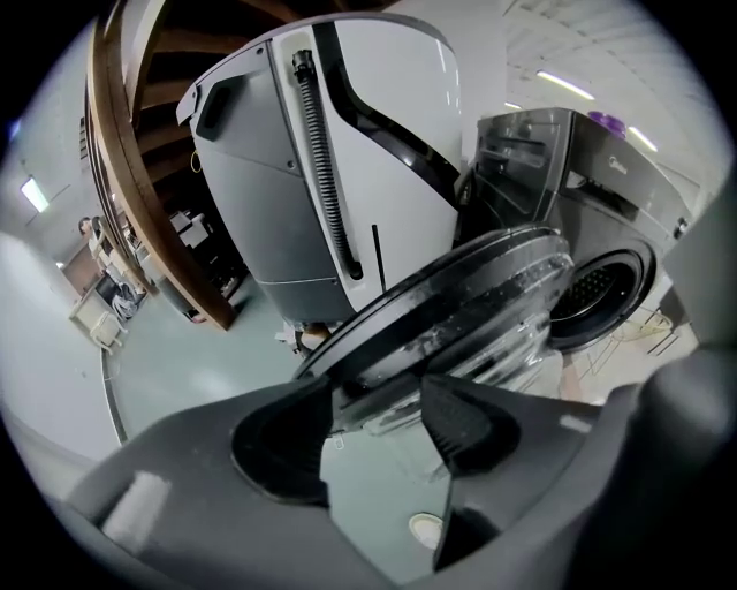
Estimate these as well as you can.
Query: How far apart, point to point, are the surface at 259,315 and the surface at 410,225, in mm?
Result: 1041
Query: In this picture, how far from the camera is the surface at 259,279, in mm?
Result: 521
Query: depth from camera for the surface at 219,343
[mm]
Result: 886
Query: what is distance of the surface at 259,315 to the camera
[mm]
Result: 975
Query: Looking at this photo, what's the depth of the surface at 397,280, in mm?
Result: 484
Query: Is the surface at 298,273 nearer to the camera than the surface at 410,225, or the other way round?
Result: surface at 410,225
Query: How far away does the surface at 229,229 sit from the point where this was shot, in mm?
Result: 390
